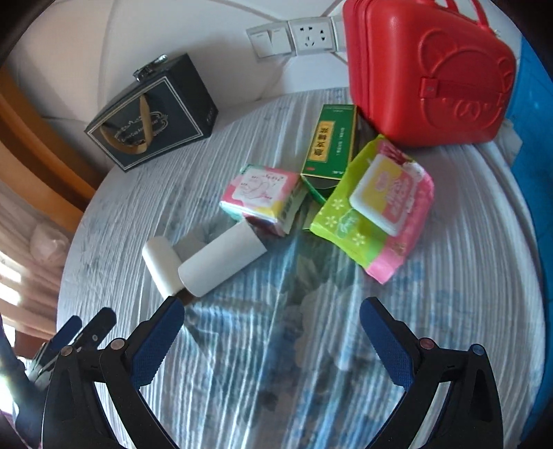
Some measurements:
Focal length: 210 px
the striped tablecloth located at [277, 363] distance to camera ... 196 mm
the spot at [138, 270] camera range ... 299 mm
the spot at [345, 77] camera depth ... 352 mm
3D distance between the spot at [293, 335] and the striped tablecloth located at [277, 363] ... 35 mm
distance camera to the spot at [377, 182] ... 200 mm
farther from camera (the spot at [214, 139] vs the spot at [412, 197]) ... The spot at [214, 139]
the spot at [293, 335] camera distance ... 205 mm
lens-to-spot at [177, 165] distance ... 387 mm
